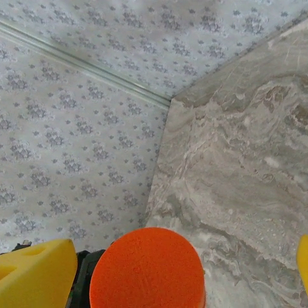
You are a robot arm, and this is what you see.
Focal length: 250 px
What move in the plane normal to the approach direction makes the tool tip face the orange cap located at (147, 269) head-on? left by 1.7cm, then down by 2.0cm
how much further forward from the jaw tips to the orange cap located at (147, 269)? ~0.8cm
